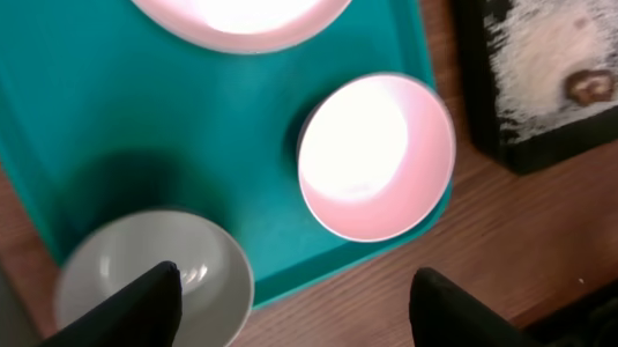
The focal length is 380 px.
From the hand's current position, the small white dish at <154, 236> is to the left.
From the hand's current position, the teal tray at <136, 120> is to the left.
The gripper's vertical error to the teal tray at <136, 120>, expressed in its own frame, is 25 millimeters down.
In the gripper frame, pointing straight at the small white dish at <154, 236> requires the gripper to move down.
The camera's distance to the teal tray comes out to 262 millimeters.
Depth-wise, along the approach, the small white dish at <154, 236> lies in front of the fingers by 146 millimeters.
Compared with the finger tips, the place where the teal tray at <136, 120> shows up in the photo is higher.
